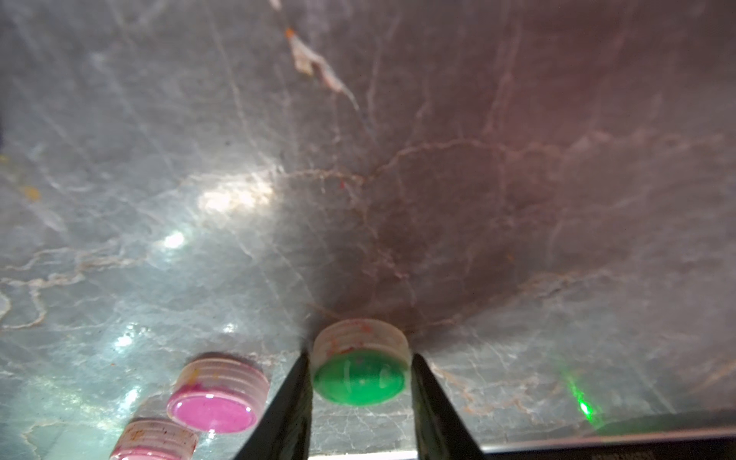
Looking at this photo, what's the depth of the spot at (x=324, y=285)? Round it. About 8 cm.
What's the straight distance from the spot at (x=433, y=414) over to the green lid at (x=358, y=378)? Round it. About 2 cm.
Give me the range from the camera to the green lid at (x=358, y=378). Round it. About 8 cm.
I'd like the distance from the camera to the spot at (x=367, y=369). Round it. About 8 cm.
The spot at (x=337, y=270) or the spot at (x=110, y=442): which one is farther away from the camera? The spot at (x=110, y=442).
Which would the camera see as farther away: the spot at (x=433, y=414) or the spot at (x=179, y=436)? The spot at (x=179, y=436).
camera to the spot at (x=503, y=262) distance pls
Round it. About 7 cm.
